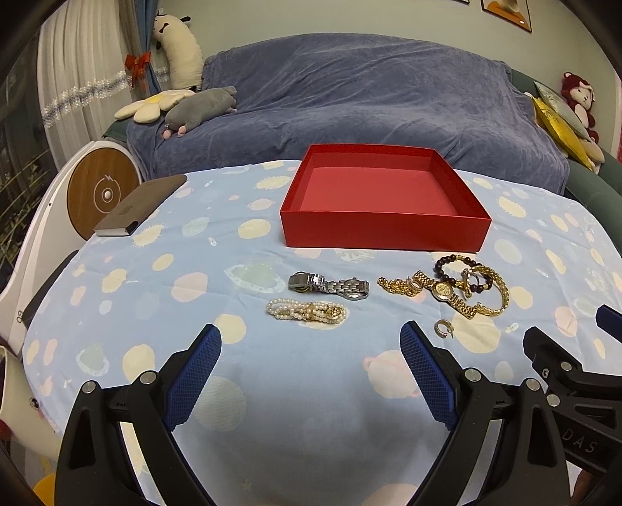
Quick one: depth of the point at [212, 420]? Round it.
14 cm
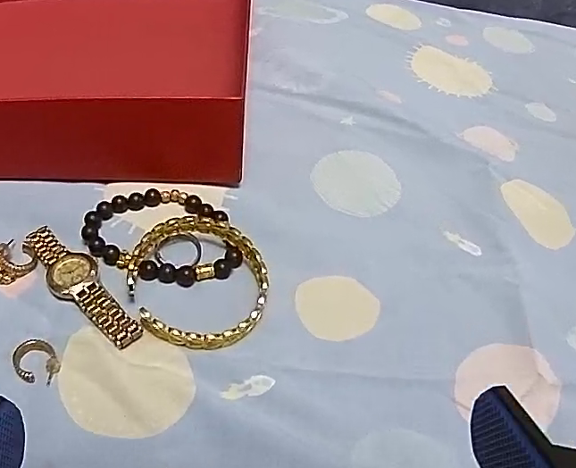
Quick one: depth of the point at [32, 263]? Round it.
22 cm
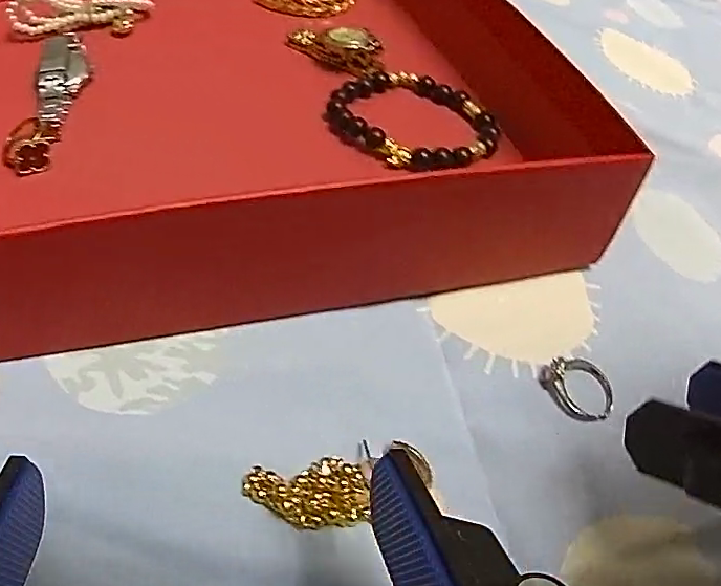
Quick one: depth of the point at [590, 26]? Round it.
36 cm
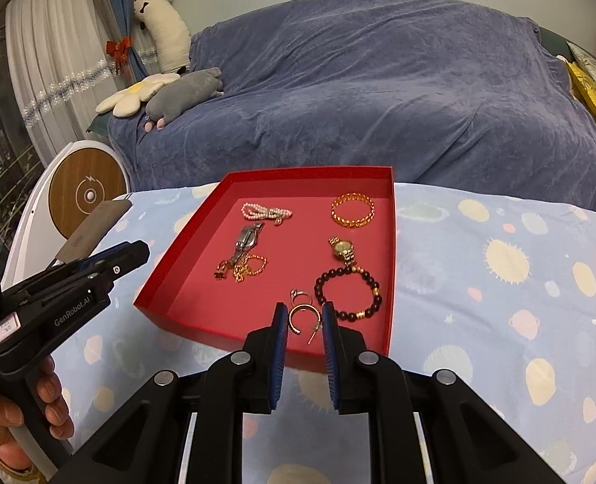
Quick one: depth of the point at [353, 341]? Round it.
9 cm
